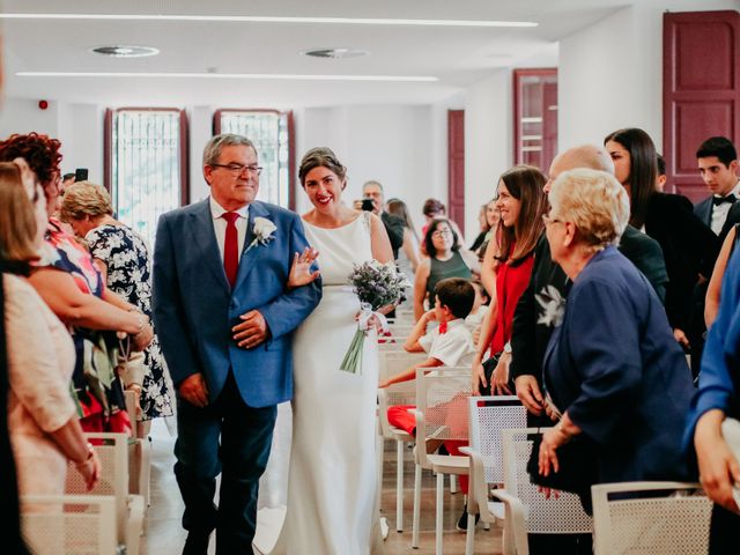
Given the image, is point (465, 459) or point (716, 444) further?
point (465, 459)

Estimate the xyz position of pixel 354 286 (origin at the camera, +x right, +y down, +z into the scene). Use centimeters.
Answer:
(-7, 4, 482)

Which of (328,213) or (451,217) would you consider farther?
(451,217)

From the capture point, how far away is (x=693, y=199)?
33.6ft

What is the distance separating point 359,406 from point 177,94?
13.7m

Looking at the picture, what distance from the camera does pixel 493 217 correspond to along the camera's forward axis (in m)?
8.68

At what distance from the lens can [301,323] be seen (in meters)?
4.73

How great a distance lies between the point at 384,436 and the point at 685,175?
5.40 meters

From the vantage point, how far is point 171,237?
14.5 feet

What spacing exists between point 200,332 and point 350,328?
756 millimetres

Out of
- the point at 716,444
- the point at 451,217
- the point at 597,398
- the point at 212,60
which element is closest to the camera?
the point at 716,444

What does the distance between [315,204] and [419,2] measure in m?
5.66

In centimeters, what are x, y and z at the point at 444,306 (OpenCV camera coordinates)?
(40, 16, 606)

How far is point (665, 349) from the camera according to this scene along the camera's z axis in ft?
9.97

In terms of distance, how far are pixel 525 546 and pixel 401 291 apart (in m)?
1.71

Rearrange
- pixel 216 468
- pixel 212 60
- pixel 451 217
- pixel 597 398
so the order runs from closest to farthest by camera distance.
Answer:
pixel 597 398 < pixel 216 468 < pixel 212 60 < pixel 451 217

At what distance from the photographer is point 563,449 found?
3209mm

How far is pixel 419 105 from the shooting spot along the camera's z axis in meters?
19.7

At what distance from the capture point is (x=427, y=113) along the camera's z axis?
64.9 feet

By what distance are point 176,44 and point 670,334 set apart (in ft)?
33.9

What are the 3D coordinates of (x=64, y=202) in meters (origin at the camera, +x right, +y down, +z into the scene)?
(-1.63, -0.40, 6.07)

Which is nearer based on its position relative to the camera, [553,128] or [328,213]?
[328,213]

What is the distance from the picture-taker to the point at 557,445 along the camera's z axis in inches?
125
